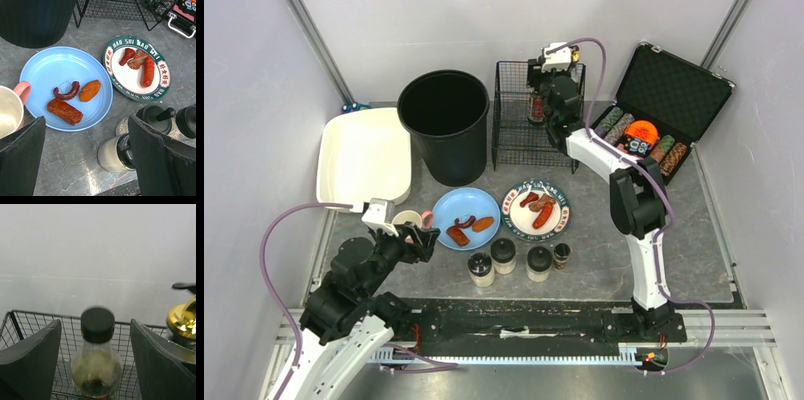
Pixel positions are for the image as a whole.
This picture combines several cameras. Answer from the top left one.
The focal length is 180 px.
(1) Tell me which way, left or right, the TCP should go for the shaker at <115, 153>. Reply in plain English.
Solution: Right, I think.
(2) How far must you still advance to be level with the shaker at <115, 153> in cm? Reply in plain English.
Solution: 3 centimeters from the fingertips.
